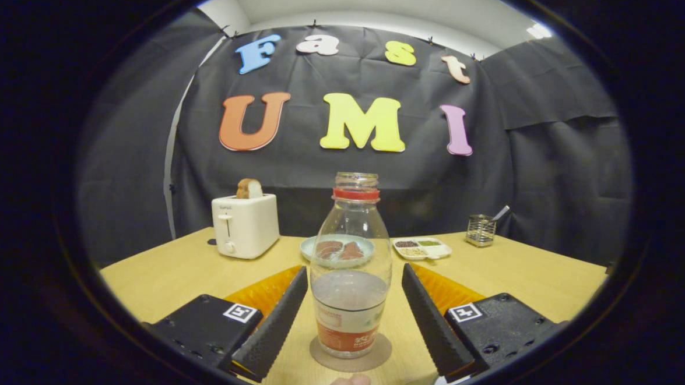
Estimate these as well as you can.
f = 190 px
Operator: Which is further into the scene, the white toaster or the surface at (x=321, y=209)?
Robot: surface at (x=321, y=209)
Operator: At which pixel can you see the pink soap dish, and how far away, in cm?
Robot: not in view
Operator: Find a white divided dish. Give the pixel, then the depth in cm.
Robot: (x=421, y=247), 51 cm
